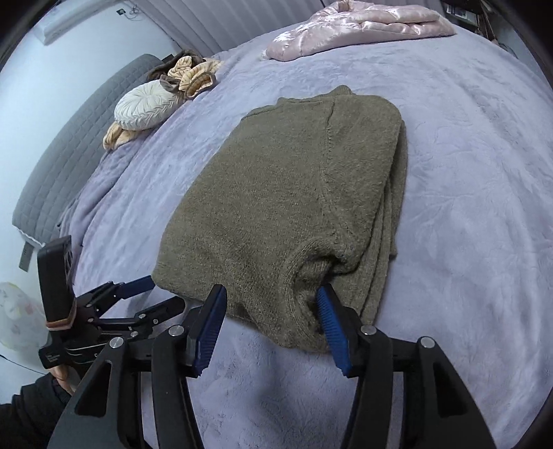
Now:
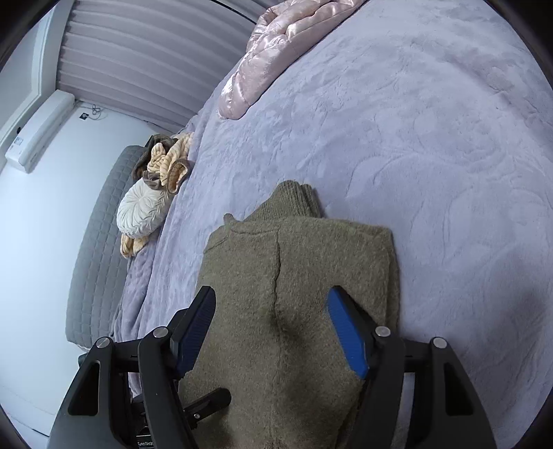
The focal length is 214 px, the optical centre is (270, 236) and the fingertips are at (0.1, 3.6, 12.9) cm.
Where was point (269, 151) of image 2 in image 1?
[325, 79]
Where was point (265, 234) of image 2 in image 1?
[325, 100]
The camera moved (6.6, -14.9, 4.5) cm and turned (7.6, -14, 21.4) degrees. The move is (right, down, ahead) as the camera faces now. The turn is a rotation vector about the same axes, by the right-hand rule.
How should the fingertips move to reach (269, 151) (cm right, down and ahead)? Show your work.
In image 1: (325, 79)
Lens distortion: too large to triangulate
Depth ≈ 24.7 cm
Right of the camera ≈ -0.2 cm
Down from the camera ≈ -10.5 cm
Offset = (right, down, depth) - fingertips = (-0.2, -10.5, 24.7) - (0.1, 3.6, 12.9) = (-0.3, -14.1, 11.8) cm
Between the fingers? no
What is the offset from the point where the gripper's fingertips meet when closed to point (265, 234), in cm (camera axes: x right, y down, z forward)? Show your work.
In image 1: (325, 100)
Lens distortion: too large to triangulate
Depth ≈ 16.4 cm
Right of the camera = (x - centre x) * depth / focal length = (265 - 270) * 16.4 / 214 = -0.4 cm
Down from the camera = (y - centre y) * depth / focal length = (234 - 236) * 16.4 / 214 = -0.2 cm
Offset = (right, down, depth) - fingertips = (-0.4, -0.2, 16.4) - (0.1, 3.6, 12.9) = (-0.5, -3.8, 3.5) cm
Between the fingers? no
